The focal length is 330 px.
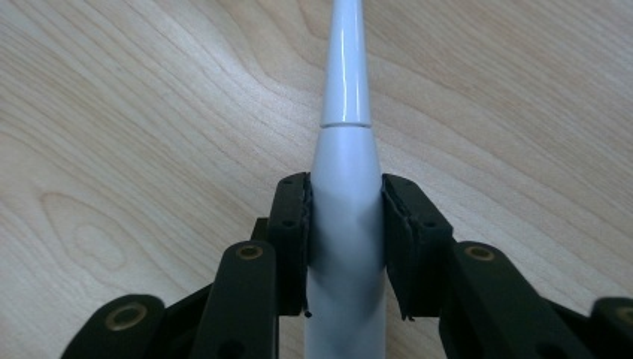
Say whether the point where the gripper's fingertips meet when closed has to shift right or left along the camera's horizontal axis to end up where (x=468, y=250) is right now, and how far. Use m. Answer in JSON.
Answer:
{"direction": "right", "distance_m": 0.024}

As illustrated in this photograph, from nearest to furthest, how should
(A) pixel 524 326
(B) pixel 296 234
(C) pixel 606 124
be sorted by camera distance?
(A) pixel 524 326 < (B) pixel 296 234 < (C) pixel 606 124

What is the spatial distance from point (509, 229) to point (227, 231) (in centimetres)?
10.7

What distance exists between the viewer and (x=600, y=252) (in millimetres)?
118

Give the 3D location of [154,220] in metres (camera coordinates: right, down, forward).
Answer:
(-0.063, 0.016, 0.127)

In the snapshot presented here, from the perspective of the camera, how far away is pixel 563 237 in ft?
0.39

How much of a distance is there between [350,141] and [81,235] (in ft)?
0.37

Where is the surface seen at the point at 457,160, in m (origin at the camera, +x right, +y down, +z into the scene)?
(0.054, -0.007, 0.124)

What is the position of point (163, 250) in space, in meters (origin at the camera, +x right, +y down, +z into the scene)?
(-0.059, 0.028, 0.126)

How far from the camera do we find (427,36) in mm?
129

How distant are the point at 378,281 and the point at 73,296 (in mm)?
119

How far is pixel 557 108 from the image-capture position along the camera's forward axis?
0.12 m

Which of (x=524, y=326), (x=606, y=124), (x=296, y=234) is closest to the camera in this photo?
(x=524, y=326)

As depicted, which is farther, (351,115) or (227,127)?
(227,127)

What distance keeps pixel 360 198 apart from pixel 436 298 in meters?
0.03

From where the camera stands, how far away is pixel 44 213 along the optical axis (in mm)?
129

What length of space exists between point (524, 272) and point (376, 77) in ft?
0.30

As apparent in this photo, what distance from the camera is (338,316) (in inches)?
3.47

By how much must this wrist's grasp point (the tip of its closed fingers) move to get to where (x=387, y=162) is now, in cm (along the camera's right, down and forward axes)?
(1.9, -1.3, 1.3)

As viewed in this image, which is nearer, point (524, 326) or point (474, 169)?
point (524, 326)

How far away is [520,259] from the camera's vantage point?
119 mm

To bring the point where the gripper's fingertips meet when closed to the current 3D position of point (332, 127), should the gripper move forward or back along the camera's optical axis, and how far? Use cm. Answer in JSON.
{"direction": "back", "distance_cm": 2.1}

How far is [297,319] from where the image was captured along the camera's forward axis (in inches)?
4.44

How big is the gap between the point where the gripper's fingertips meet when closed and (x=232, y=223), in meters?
0.04

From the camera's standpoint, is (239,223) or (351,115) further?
(239,223)

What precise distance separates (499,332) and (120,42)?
16.1cm

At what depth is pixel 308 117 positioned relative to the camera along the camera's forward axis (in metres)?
0.13
